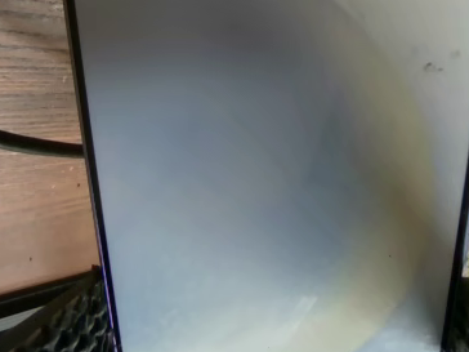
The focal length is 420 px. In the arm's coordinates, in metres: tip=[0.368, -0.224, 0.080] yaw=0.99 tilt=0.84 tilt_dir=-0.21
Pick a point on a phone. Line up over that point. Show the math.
Phone: at (284, 35)
Spot straight below the gripper: (279, 296)
Error right in the image ≈ 0.017 m
Error up in the image ≈ 0.040 m
Image right, in the arm's axes = (cos(yaw), sin(yaw)) = (cos(0.99), sin(0.99)) = (0.549, 0.836)
Image up, in the arm's axes = (-sin(yaw), cos(yaw)) = (-0.836, 0.549)
Move = error right × image right + error up × image up = 0.017 × (0.549, 0.836) + 0.040 × (-0.836, 0.549) = (-0.024, 0.036) m
Goal = tip + move = (0.368, -0.224) + (-0.024, 0.036) = (0.344, -0.188) m
Distance to move = √((-0.024)² + 0.036²) = 0.043 m
Lined up before moving (within 0.02 m)? 0.043 ≥ 0.02, so no
